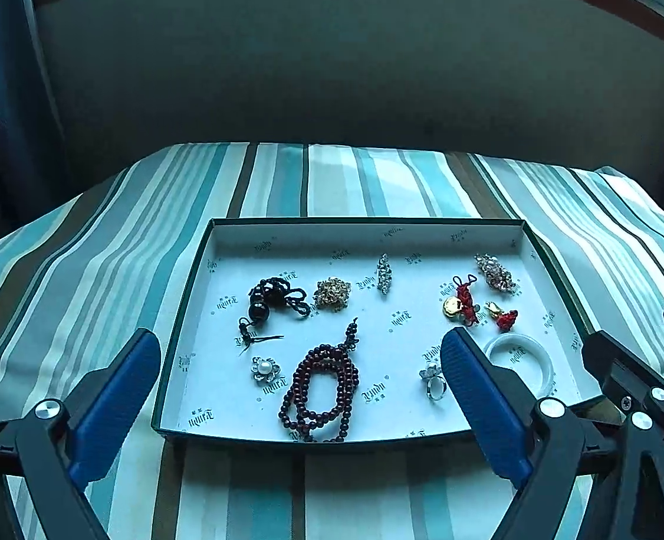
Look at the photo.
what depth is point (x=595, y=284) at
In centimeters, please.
about 33.6 centimeters
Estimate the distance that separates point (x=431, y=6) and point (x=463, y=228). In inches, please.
about 20.6 inches
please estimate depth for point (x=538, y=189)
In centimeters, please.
about 49.7 centimeters
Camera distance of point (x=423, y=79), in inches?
about 26.7 inches
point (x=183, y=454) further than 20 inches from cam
no
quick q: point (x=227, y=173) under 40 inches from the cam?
yes
